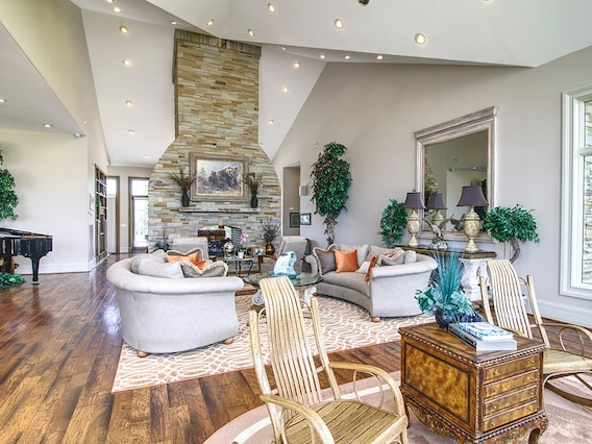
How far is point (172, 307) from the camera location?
3.11m

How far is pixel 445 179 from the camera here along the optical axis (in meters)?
5.76

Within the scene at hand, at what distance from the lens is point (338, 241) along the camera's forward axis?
8792 mm

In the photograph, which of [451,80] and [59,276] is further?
[59,276]

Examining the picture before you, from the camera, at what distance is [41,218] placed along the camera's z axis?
7.59m

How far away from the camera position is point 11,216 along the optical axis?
7.10 meters

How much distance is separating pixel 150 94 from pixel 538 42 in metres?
8.56

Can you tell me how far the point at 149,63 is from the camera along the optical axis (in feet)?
27.3

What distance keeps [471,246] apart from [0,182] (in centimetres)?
848

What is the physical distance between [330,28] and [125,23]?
4884mm

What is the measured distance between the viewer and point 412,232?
596cm

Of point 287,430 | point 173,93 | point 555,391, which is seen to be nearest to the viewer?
point 287,430

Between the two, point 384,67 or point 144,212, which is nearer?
point 384,67

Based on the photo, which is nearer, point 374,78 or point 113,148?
point 374,78

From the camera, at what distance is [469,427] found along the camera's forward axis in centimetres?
163

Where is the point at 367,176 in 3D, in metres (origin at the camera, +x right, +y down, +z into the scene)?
(1.60, -1.01, 7.64)

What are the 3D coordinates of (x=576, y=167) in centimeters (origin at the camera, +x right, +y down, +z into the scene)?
(332, -65, 402)

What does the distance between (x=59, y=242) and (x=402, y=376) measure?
8.19 meters

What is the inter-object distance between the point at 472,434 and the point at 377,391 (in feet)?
3.18

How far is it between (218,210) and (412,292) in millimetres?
5599

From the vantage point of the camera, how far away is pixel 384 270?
413 cm

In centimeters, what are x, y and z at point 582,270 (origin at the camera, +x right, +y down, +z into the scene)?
(339, 57, 403)

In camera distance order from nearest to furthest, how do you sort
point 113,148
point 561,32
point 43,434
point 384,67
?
point 43,434 < point 561,32 < point 384,67 < point 113,148
